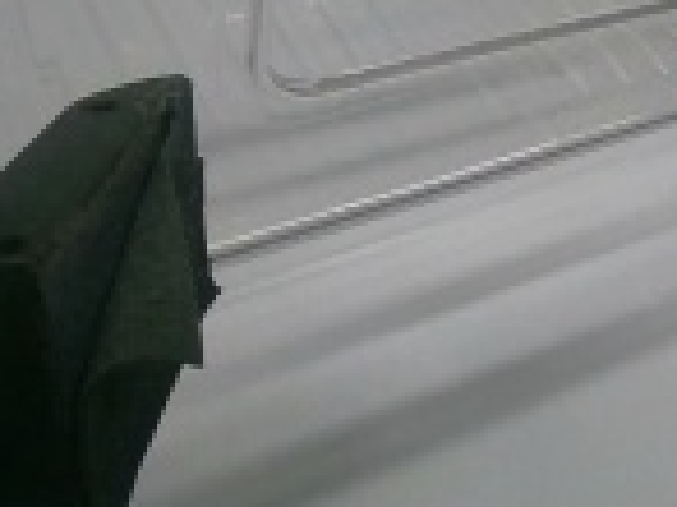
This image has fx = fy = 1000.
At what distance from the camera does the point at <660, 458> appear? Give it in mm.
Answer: 158 millimetres
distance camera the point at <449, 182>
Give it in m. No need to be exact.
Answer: 0.18 metres
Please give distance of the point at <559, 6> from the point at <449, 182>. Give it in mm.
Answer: 61 millimetres
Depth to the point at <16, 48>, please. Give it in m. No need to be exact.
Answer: 0.12 metres
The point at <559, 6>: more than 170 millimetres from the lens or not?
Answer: yes
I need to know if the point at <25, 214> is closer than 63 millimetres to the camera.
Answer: no
